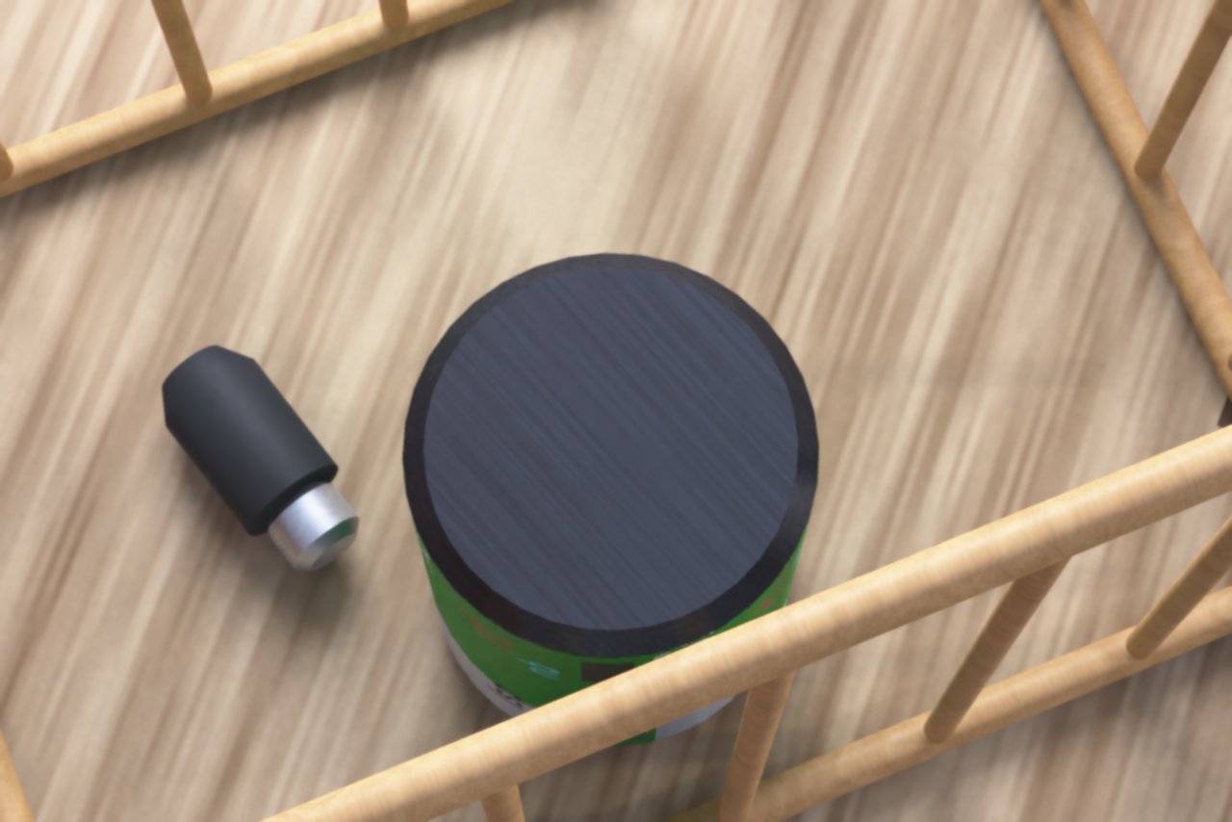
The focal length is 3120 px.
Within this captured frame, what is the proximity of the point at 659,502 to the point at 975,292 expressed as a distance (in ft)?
0.490

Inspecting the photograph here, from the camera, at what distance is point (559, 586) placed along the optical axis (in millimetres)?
543

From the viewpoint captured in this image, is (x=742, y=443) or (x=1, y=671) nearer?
(x=742, y=443)

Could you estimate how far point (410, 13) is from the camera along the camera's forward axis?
0.677 m

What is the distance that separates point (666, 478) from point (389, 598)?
124mm

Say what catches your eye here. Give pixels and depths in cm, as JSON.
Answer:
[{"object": "plug", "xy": [258, 455], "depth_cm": 63.9}]

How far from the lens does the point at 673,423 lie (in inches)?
21.70

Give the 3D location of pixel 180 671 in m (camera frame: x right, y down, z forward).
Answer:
(-0.091, 0.054, 0.651)

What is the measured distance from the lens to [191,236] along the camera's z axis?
2.216 ft

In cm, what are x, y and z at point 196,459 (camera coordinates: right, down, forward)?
(-8.7, 1.0, 64.6)

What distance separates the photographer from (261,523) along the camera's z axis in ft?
2.120

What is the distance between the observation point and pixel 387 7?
665 millimetres

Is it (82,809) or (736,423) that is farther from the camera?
(82,809)

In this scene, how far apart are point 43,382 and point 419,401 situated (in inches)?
5.61

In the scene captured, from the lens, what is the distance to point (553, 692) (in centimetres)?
58.8

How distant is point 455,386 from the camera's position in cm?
55.3

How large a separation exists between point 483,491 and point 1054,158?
0.191m
